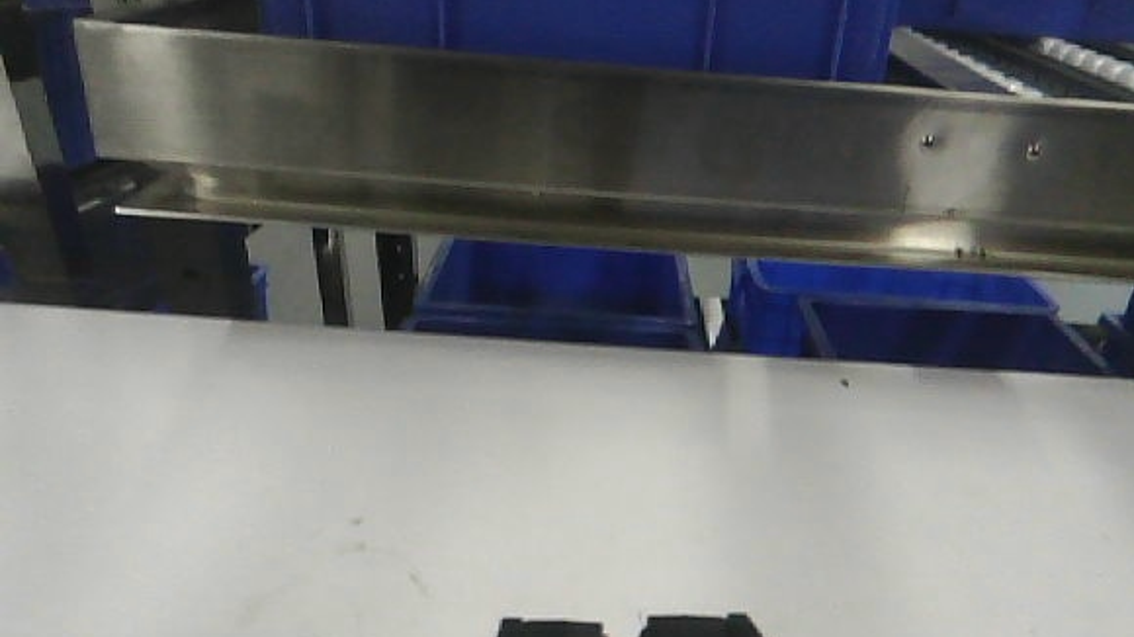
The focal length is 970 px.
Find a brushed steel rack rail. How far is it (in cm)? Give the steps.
Position in the image: (644, 139)
Edges: (656, 249), (670, 74)
Apparent size = √((670 - 656)² + (249 - 74)²) = 176 px
Actual size ≈ 9.5 cm
Distance = focal length · actual size / apparent size = 970 · 9.5 / 176 = 52.4 cm
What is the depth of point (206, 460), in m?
0.491
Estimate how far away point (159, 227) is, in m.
0.686
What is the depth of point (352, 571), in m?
0.439
